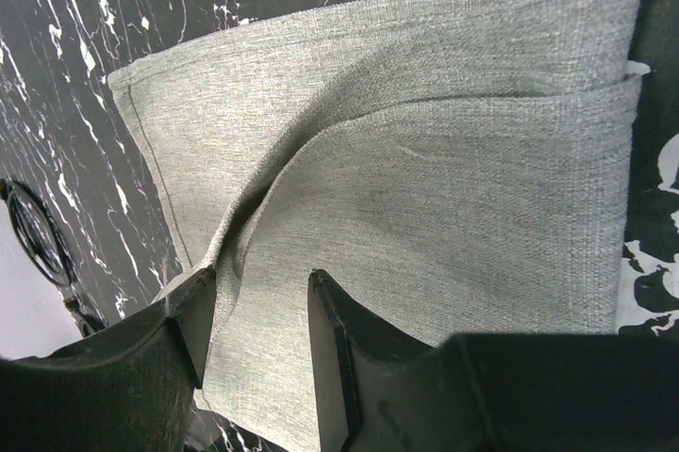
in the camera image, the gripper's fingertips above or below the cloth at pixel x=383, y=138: below
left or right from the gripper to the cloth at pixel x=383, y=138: right
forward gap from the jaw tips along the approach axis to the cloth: 3.9 centimeters
